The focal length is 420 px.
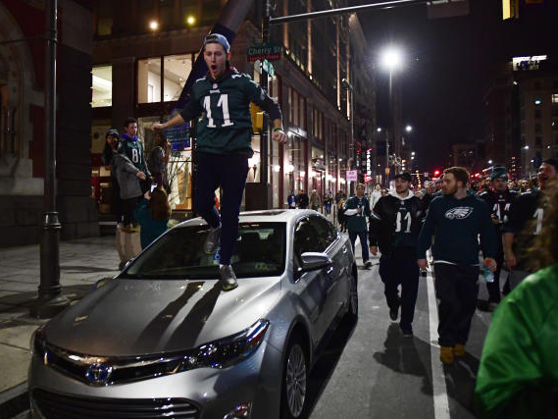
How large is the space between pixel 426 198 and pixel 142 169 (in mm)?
8122

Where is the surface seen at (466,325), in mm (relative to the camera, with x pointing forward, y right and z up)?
(4501, 2010, -1242)

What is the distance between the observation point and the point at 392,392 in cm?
373

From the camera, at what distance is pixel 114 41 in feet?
86.1

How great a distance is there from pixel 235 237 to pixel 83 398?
5.22 feet

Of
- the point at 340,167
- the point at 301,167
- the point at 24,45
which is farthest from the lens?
the point at 340,167

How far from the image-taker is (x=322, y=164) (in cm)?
4194

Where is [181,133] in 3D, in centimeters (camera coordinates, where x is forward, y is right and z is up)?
(1029, -235, 183)

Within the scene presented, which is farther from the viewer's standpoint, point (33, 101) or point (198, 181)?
point (33, 101)

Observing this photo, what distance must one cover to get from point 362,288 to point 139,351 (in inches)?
250

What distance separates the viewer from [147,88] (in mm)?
26330

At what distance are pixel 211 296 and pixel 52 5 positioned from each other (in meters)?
4.81

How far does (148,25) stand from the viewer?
25.7 meters

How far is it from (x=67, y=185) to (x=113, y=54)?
51.3 feet

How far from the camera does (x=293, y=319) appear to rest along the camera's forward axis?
3.04m

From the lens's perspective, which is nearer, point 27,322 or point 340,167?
point 27,322

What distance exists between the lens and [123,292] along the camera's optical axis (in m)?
3.27

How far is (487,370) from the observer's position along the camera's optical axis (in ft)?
4.02

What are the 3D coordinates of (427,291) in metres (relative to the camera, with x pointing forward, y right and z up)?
(7.78, 2.74, -1.52)

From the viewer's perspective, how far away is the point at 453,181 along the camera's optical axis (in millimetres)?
4604

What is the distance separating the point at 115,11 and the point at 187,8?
516cm

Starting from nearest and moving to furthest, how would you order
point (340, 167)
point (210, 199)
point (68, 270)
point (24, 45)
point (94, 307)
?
point (94, 307), point (210, 199), point (68, 270), point (24, 45), point (340, 167)

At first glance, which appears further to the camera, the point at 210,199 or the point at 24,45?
the point at 24,45
